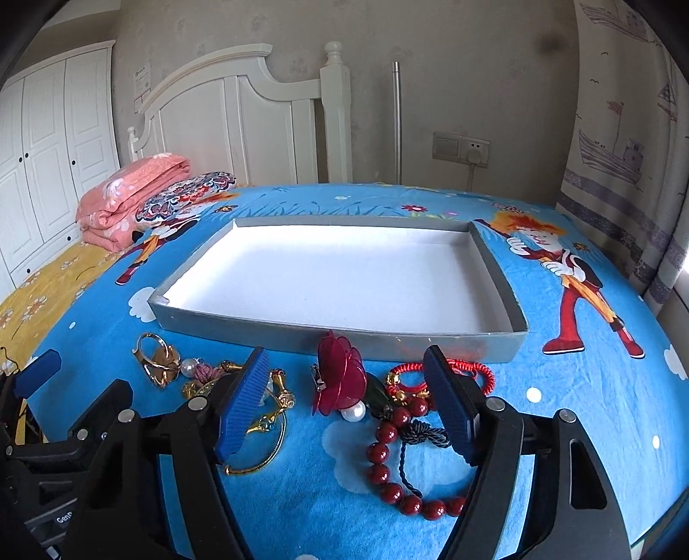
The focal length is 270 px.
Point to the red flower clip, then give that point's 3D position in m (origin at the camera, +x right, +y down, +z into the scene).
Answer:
(340, 381), at (-0.003, 0.047, 0.122)

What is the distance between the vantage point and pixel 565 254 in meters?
0.28

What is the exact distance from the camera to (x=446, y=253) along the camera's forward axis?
0.883 feet

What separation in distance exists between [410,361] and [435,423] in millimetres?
45

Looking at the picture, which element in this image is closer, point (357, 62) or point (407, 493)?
point (407, 493)

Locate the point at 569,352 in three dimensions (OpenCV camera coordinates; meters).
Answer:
(0.180, 0.055, 0.154)

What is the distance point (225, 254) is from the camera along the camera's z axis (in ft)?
0.93

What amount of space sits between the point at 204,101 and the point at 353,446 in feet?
4.16

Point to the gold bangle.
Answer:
[263,435]

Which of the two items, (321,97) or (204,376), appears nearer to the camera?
(204,376)

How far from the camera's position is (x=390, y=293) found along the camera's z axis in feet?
0.73

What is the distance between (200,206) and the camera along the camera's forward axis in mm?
455

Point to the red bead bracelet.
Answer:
(405,457)

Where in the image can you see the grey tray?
(327, 334)

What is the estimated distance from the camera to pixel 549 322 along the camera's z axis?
0.599 feet

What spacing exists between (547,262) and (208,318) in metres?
0.36

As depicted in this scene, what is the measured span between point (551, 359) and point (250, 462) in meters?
0.22

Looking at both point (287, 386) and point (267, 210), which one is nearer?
point (287, 386)

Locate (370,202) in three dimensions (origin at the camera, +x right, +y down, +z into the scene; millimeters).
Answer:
(40, -133, 415)

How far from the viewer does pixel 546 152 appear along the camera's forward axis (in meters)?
0.55

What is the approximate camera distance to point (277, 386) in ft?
0.49
